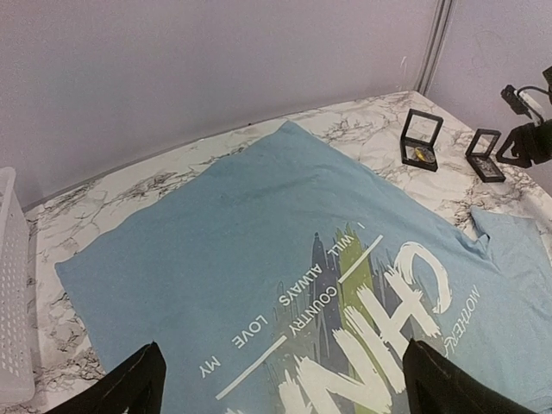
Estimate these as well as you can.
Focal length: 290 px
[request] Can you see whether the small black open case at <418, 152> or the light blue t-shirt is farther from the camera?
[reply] the small black open case
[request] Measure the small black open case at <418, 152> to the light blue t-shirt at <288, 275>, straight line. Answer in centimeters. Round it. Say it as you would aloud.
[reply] thirty-four centimetres
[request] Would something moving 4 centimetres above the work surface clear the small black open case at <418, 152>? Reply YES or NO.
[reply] YES
